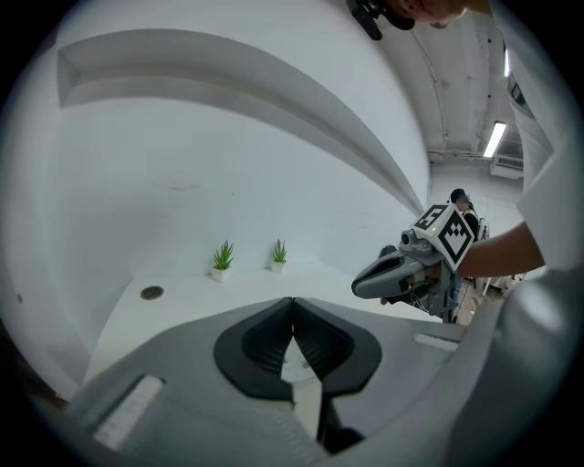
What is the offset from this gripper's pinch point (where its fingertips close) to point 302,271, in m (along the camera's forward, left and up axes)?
(0.477, -0.036, -0.122)

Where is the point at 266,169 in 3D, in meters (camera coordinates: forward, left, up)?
(0.488, 0.096, 0.235)

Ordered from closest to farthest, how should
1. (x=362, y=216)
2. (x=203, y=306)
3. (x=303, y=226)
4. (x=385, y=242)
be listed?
1. (x=203, y=306)
2. (x=303, y=226)
3. (x=362, y=216)
4. (x=385, y=242)

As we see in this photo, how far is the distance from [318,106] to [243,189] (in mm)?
502

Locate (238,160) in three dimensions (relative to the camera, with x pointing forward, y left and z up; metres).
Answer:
(0.424, 0.185, 0.245)

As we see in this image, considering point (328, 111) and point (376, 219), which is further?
point (376, 219)

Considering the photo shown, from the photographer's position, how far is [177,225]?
35.5cm

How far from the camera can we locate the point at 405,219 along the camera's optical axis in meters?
1.86

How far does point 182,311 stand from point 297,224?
0.52 m

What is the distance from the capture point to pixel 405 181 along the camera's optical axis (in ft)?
3.80

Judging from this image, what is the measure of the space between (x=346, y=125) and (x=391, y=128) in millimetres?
525

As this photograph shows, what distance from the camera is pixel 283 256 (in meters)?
0.56

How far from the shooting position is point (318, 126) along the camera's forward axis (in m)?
0.58

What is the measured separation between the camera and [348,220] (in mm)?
849

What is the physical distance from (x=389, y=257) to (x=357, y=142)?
83.7cm

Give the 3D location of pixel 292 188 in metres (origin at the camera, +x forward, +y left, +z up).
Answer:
(0.567, 0.000, 0.183)

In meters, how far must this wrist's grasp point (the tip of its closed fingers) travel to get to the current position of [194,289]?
0.39

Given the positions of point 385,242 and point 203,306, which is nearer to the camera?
point 203,306

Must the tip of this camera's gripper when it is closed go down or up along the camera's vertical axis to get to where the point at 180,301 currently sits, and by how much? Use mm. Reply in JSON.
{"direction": "down", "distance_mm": 130}

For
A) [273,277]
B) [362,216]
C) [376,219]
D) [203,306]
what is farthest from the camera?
[376,219]

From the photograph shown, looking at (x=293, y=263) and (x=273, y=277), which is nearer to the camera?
(x=273, y=277)

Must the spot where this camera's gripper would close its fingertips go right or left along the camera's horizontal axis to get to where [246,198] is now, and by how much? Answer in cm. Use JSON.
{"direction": "left", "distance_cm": 17.0}

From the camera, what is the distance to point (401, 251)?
20.5 cm

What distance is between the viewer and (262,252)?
1.780 ft

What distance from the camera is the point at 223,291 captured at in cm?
36.6

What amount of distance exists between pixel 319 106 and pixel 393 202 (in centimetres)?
137.2

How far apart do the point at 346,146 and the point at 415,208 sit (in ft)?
9.45
